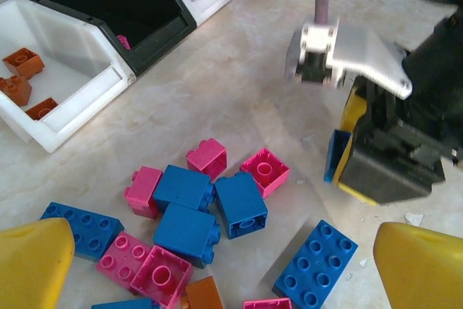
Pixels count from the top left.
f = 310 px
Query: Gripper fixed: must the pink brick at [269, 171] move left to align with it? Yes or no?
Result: yes
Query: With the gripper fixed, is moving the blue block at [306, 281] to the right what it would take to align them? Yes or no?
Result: no
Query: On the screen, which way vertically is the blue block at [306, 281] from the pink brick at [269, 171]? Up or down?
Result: down
